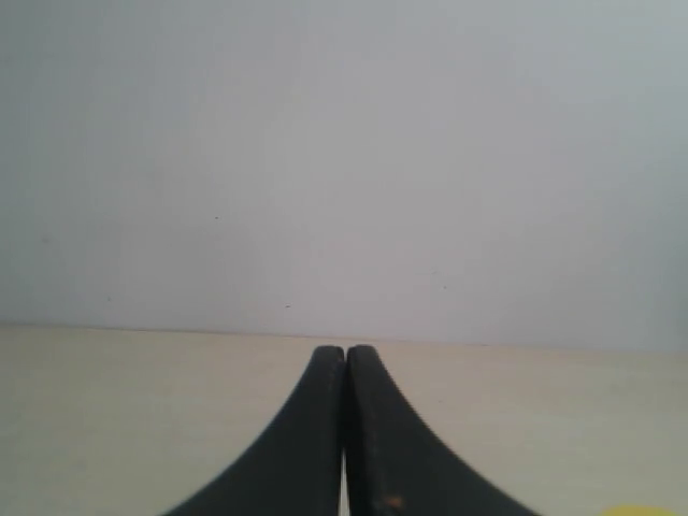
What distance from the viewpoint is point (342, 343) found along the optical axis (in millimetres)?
713

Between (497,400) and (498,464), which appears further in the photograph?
(497,400)

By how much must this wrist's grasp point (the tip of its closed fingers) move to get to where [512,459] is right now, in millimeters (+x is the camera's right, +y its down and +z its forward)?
(153, 170, 368)

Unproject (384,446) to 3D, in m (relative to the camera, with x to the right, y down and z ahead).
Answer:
(0.006, 0.030, 0.077)

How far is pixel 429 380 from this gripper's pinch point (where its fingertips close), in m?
0.528

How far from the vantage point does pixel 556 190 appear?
0.655 metres

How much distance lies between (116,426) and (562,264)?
549 mm

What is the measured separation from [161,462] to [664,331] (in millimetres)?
631

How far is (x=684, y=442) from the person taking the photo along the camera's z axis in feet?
1.713

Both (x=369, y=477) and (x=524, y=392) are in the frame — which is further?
(x=524, y=392)

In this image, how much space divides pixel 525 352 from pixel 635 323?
148 millimetres

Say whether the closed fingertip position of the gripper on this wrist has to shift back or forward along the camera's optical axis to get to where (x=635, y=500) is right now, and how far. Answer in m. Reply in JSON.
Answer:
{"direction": "forward", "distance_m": 0.323}

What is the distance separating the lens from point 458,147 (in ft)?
2.116

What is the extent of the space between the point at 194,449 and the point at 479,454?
26.4 cm

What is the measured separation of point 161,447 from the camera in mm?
496

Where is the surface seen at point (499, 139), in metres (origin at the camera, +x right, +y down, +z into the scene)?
(0.189, -0.118, 0.640)

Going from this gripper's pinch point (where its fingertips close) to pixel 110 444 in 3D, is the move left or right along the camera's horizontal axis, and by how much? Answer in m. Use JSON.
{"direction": "left", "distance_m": 0.219}

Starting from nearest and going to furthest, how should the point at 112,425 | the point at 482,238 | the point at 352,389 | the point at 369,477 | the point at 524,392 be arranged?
the point at 369,477 < the point at 352,389 < the point at 112,425 < the point at 524,392 < the point at 482,238

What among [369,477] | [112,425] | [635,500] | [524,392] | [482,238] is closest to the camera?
[369,477]

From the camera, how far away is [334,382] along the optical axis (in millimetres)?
97

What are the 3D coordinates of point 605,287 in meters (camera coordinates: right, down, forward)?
(0.339, 0.065, 0.689)

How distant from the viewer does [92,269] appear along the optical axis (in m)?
0.722

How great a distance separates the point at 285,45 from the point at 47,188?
0.359 metres

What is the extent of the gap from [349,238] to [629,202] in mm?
346

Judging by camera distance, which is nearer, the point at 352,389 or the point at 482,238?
the point at 352,389

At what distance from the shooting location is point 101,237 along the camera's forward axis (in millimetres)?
707

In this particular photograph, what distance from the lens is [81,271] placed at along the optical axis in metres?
0.724
